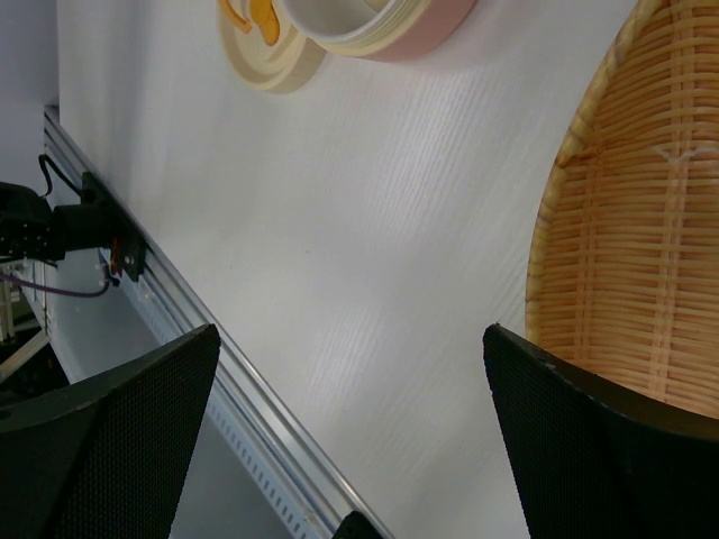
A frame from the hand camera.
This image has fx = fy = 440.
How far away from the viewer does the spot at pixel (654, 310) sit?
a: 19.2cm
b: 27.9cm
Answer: a
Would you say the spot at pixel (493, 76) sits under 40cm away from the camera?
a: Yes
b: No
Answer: a
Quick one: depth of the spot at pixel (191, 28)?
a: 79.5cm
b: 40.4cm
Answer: b
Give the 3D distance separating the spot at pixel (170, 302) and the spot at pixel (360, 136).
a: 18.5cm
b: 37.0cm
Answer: b
